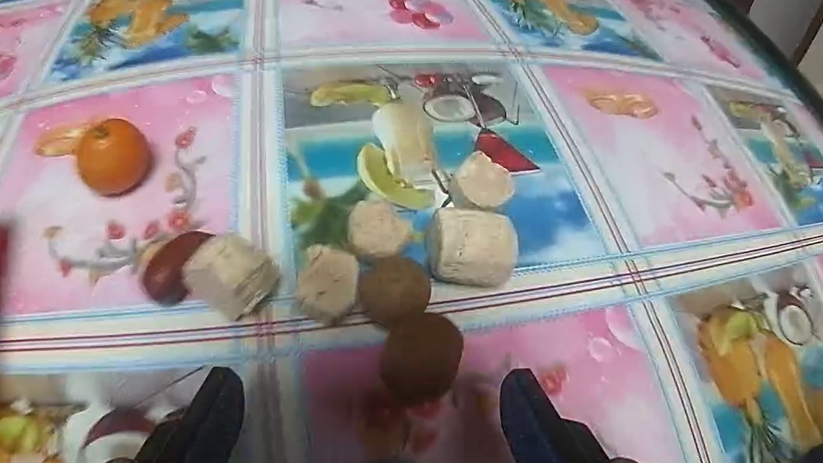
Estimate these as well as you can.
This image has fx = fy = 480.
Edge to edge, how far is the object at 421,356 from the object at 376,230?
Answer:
2.9 cm
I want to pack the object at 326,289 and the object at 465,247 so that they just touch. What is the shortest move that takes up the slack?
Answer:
2.4 cm
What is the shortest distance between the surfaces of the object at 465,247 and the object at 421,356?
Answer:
2.0 cm
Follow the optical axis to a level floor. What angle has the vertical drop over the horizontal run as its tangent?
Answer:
53°
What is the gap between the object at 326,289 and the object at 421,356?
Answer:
1.6 cm
